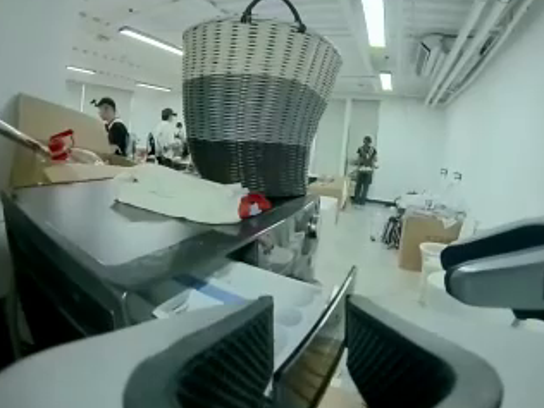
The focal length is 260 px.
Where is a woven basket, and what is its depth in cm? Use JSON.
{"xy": [259, 80], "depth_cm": 55.0}
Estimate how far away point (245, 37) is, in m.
0.521
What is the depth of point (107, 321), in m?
0.193
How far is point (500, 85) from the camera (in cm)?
223.0
